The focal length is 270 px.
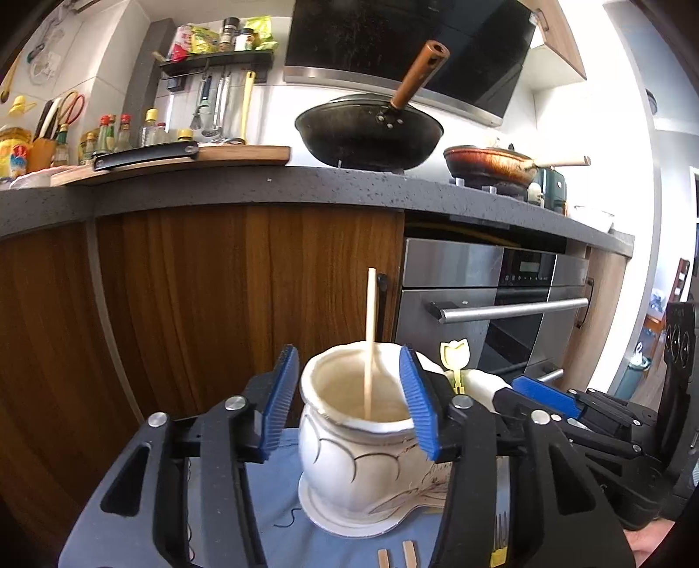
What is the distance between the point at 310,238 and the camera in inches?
13.46

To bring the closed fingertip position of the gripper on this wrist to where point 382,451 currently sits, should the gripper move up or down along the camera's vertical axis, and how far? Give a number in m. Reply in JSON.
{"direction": "down", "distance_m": 0.048}

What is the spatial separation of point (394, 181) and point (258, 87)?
75.8 centimetres

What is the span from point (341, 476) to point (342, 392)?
5.8 centimetres

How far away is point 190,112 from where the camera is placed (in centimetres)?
65.2

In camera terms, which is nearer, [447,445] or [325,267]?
[447,445]

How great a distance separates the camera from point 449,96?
2.528 feet

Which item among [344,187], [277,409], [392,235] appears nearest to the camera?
[277,409]

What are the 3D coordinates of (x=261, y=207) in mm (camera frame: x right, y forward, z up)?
(-107, 316, 99)

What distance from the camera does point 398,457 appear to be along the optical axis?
0.117 m

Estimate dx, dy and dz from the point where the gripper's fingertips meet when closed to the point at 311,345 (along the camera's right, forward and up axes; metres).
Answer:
(-0.050, 0.257, -0.052)

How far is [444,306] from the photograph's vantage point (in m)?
0.405

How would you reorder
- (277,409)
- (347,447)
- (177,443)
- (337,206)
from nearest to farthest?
(177,443), (277,409), (347,447), (337,206)

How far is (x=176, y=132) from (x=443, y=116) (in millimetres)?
994

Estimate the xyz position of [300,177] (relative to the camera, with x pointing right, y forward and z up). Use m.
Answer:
(-0.053, 0.291, 0.127)

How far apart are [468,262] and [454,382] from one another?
263 millimetres

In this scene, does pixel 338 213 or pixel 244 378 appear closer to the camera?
pixel 338 213

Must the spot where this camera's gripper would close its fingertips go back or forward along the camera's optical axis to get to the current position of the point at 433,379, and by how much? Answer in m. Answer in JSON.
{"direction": "back", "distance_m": 0.035}

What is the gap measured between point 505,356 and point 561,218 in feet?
1.052

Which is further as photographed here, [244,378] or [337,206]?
[244,378]

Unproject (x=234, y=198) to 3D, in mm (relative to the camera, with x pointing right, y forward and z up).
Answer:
(-128, 280, 101)

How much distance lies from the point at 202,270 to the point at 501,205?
0.451m

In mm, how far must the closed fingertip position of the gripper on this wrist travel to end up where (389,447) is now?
52

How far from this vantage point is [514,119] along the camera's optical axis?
91.4 cm

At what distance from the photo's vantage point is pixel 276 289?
35.1 cm

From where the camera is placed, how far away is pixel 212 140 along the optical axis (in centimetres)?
67.9

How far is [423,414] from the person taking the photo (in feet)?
0.272
